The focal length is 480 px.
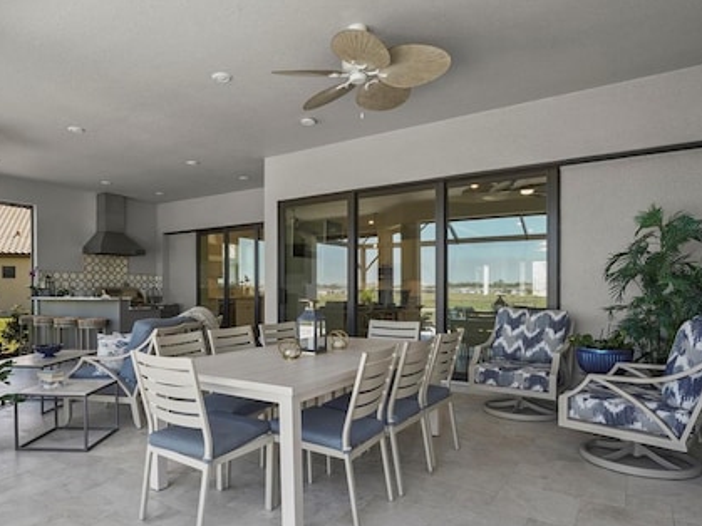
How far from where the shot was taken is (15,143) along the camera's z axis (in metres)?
5.45

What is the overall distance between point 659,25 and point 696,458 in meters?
2.89

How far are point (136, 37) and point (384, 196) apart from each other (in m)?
3.35

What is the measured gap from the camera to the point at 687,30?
377 centimetres

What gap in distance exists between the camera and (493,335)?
4.79m

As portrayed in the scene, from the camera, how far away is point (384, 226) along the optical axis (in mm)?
5982

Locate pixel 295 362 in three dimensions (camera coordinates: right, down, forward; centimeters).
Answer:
(-34, 60, 283)

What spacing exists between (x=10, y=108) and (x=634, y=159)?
581 cm

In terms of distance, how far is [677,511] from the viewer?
102 inches

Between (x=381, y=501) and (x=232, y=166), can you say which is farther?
(x=232, y=166)

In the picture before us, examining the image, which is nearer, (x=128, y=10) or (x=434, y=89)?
(x=128, y=10)

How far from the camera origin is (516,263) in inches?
205

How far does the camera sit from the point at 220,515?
224cm

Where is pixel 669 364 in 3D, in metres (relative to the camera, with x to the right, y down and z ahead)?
(2.01, 0.67, 3.35)

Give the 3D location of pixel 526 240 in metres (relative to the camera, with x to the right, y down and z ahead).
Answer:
(1.72, -0.21, 5.14)

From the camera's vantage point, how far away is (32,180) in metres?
7.34

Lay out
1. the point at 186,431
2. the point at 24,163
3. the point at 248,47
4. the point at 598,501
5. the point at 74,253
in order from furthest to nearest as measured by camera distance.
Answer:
the point at 74,253
the point at 24,163
the point at 248,47
the point at 598,501
the point at 186,431

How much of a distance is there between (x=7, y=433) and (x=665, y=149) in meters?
5.81

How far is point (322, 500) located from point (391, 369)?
813 mm

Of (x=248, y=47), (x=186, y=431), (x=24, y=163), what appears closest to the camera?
(x=186, y=431)

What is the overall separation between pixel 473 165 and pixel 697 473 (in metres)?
3.22

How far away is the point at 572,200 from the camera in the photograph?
16.0 feet

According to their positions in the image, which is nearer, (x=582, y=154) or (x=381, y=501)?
(x=381, y=501)
